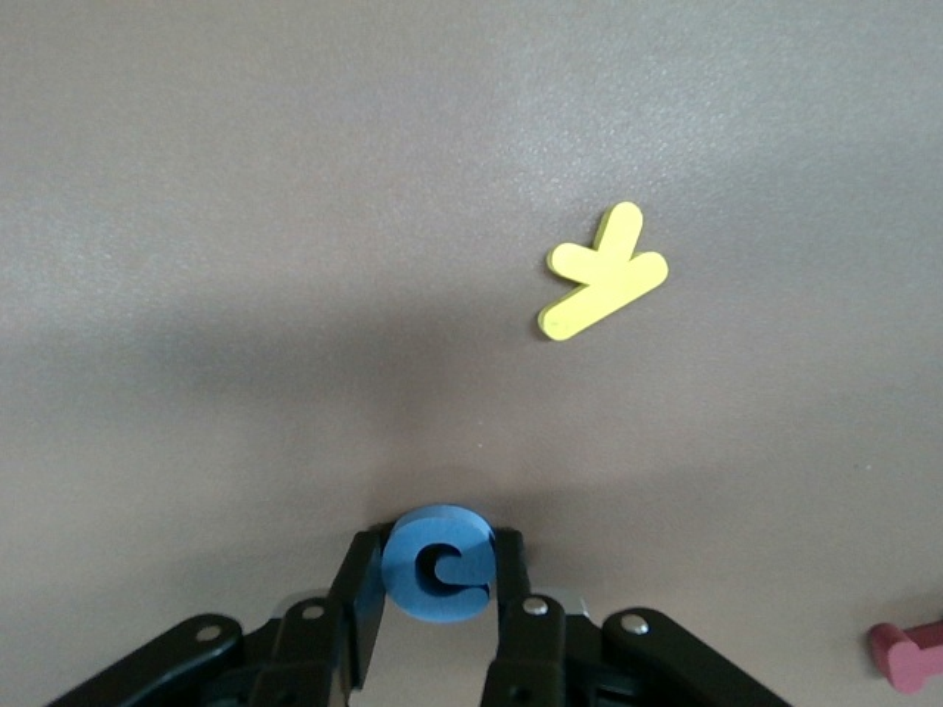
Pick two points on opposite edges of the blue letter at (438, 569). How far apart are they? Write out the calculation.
Real size: about 3.1 cm
Opposite edges: (438, 505), (438, 622)
Size in the image = 622 - 505 = 117 px
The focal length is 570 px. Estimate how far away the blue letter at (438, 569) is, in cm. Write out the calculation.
Depth = focal length * real size / size in the image = 570 * 3.1 / 117 = 15.1 cm
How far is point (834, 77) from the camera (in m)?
0.14
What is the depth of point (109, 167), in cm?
14.0
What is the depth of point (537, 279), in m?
0.14
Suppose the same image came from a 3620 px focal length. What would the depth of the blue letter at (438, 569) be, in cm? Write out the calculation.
Depth = focal length * real size / size in the image = 3620 * 3.1 / 117 = 95.9 cm
